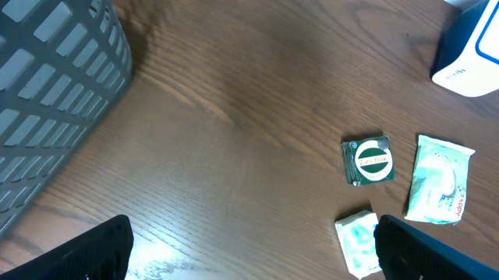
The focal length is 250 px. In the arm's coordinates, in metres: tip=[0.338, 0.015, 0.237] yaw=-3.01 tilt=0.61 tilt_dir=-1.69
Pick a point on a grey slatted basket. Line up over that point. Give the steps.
Grey slatted basket: at (66, 54)
Going straight down, the gripper lands at: (217, 190)
Gap right in the image ≈ -0.115 m
Gap up in the image ≈ 0.102 m
Image right, in the arm's axes = (cos(yaw), sin(yaw)) = (cos(-3.01), sin(-3.01)) = (-0.991, -0.131)
Image up, in the arm's axes = (-sin(yaw), cos(yaw)) = (0.131, -0.991)
Move = gap right * image right + gap up * image up = -0.115 * (-0.991, -0.131) + 0.102 * (0.131, -0.991) = (0.127, -0.086) m
New position = tip + move = (0.338, 0.015) + (0.127, -0.086) = (0.465, -0.071) m
Distance to move = sqrt(0.127^2 + (-0.086)^2) = 0.153 m
Lined up before the move (within 0.02 m)? 0.153 >= 0.02, so no
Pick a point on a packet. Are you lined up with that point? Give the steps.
Packet: at (437, 197)
Going straight down, the gripper lands at: (217, 190)
Gap right in the image ≈ 0.306 m
Gap up in the image ≈ -0.008 m
Image right, in the arm's axes = (cos(yaw), sin(yaw)) = (cos(-3.01), sin(-3.01)) = (-0.991, -0.131)
Image up, in the arm's axes = (-sin(yaw), cos(yaw)) = (0.131, -0.991)
Move = gap right * image right + gap up * image up = 0.306 * (-0.991, -0.131) + (-0.008) * (0.131, -0.991) = (-0.304, -0.032) m
New position = tip + move = (0.338, 0.015) + (-0.304, -0.032) = (0.034, -0.017) m
Distance to move = sqrt((-0.304)^2 + (-0.032)^2) = 0.306 m
Lined up (within 0.02 m)? 0.306 >= 0.02, so no
